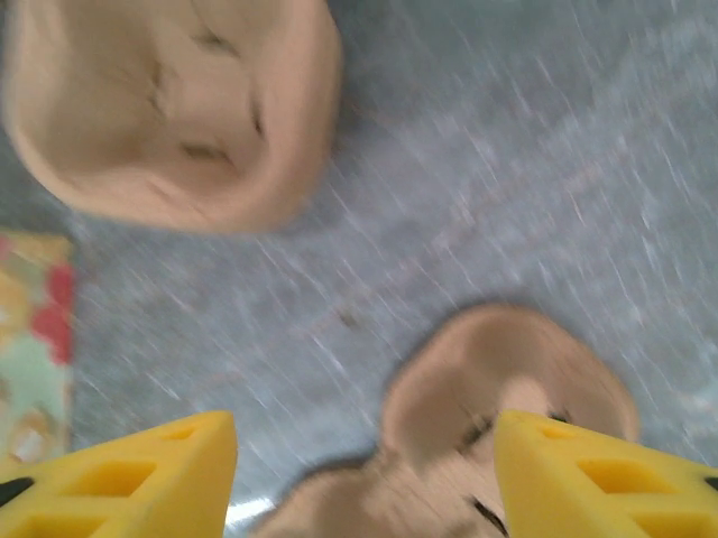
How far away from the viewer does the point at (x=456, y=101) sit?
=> 206 mm
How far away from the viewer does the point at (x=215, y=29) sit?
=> 173 mm
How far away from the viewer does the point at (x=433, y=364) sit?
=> 207 mm
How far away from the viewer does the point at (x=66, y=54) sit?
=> 150 mm
